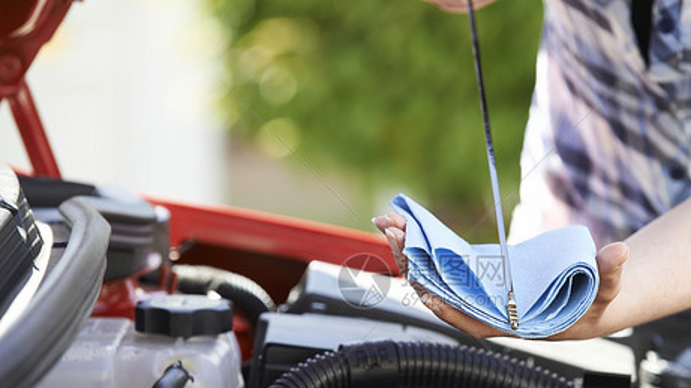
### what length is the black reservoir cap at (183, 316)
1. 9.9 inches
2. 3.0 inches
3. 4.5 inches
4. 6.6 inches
2. 3.0 inches

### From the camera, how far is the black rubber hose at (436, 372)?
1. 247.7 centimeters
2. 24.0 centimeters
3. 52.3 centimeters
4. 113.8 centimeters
4. 113.8 centimeters

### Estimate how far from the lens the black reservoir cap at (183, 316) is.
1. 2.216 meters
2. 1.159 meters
2. 1.159 meters

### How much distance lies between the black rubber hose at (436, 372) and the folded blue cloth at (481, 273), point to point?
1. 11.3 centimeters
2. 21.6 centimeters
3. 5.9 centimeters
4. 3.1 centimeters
1. 11.3 centimeters

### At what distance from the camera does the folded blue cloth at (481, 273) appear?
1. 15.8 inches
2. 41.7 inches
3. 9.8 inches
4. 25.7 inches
2. 41.7 inches

